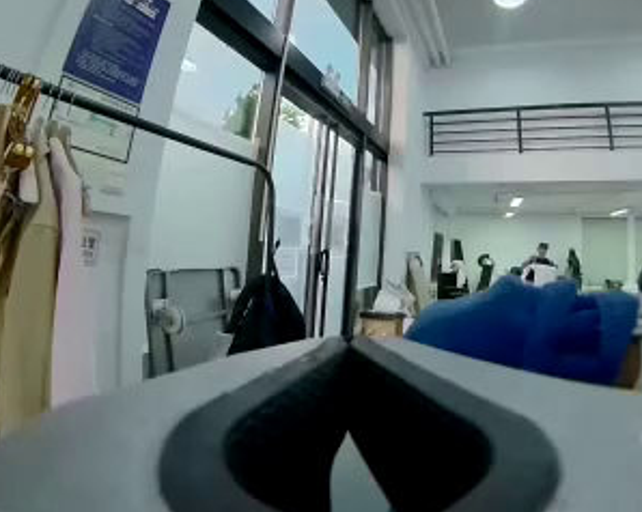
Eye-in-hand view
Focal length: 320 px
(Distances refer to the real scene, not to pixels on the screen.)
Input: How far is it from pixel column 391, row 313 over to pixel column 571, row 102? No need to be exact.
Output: Approximately 441 cm
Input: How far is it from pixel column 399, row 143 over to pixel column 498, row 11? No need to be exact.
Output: Approximately 294 cm
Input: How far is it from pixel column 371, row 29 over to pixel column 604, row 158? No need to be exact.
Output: Approximately 413 cm
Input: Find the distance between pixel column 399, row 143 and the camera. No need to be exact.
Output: Approximately 417 cm
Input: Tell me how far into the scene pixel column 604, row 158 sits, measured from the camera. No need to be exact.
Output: Approximately 382 cm
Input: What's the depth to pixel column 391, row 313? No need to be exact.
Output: Approximately 378 cm
